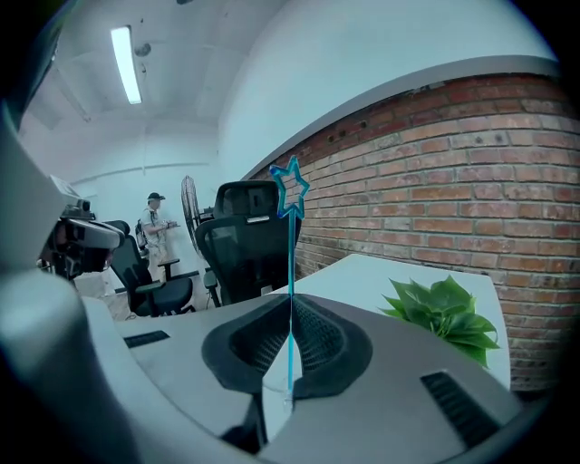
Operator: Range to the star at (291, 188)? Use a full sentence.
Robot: Relative to the camera, the star at (291, 188) sits at a depth of 101.1 cm.
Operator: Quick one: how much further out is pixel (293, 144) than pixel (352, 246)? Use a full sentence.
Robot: Pixel (293, 144) is more remote from the camera than pixel (352, 246) by 12.3 cm.
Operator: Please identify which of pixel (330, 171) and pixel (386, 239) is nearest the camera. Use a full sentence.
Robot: Of pixel (330, 171) and pixel (386, 239), the one in front from the camera's view is pixel (386, 239).
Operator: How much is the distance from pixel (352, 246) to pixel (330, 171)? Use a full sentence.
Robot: Measured in 3D, the distance from pixel (352, 246) to pixel (330, 171) is 42.2 cm.
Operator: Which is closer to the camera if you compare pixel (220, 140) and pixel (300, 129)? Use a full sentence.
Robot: Of pixel (220, 140) and pixel (300, 129), the camera is closer to pixel (300, 129).
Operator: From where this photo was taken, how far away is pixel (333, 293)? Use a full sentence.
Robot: Seen from the camera, pixel (333, 293) lies at a depth of 39.1 cm.
